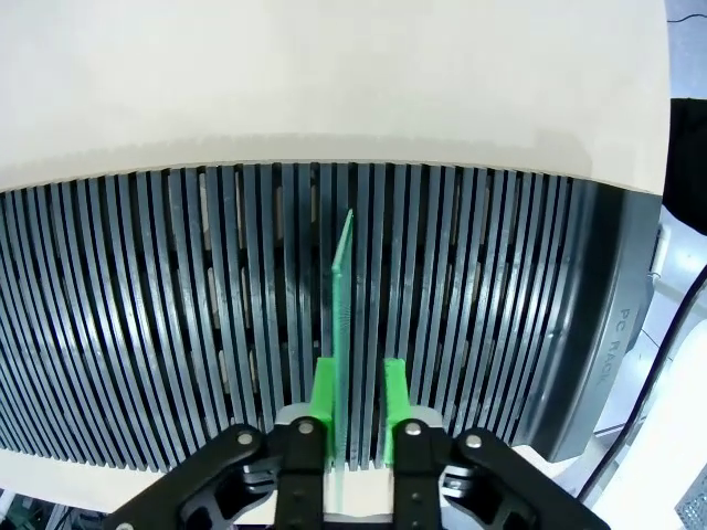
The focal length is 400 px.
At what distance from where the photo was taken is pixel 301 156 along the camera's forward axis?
0.177 m

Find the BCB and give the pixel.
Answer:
(343,297)

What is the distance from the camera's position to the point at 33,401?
17.7 cm

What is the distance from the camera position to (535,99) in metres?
0.181

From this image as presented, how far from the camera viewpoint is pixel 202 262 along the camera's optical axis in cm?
16.7

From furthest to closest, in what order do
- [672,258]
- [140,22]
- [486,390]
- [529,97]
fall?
[672,258] → [486,390] → [529,97] → [140,22]

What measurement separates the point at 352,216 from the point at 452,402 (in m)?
0.120

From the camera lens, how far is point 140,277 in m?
0.165

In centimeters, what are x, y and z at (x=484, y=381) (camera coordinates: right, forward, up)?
(7.6, 21.4, -6.1)

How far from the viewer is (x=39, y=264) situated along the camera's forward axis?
153 mm

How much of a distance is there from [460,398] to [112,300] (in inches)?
7.56

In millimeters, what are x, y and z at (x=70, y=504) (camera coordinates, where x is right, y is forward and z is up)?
(-249, 239, -201)

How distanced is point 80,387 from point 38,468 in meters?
0.147

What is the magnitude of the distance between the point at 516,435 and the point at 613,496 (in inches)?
13.05

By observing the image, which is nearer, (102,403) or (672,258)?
(102,403)

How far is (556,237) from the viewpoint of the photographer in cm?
18.4

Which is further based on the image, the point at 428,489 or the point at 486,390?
the point at 486,390

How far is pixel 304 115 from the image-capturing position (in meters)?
0.171
